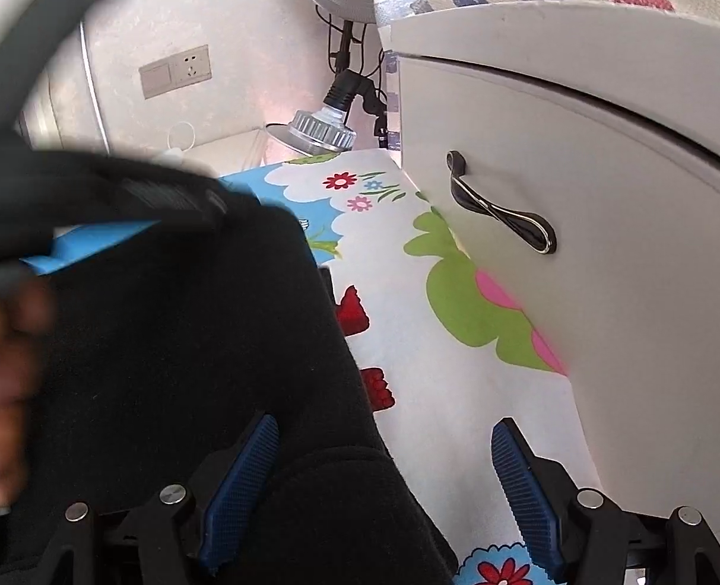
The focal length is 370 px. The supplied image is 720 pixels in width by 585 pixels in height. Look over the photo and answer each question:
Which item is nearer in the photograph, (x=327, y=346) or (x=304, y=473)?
(x=304, y=473)

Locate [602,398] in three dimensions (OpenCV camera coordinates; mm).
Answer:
(101, 42, 124)

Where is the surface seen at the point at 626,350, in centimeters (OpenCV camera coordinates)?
(9.8, 1.9, 10.9)

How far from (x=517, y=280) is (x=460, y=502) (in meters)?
0.12

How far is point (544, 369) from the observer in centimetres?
15.7

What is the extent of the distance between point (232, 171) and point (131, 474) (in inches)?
21.59

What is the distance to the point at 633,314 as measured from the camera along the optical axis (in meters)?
0.10

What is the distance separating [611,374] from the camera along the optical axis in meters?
0.12

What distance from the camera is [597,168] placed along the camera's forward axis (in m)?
0.11

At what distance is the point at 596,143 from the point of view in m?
0.10

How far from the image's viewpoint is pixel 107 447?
4.07 inches

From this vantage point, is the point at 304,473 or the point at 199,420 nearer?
the point at 304,473

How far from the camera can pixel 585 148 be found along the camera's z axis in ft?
0.37

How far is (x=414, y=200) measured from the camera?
0.33 metres

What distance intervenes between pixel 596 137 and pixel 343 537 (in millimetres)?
150

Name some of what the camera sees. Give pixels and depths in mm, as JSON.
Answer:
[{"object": "cartoon sheet", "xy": [449, 391], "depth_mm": 167}, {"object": "white drawer", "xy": [657, 272], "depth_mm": 89}]

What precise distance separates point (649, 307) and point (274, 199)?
0.34 m
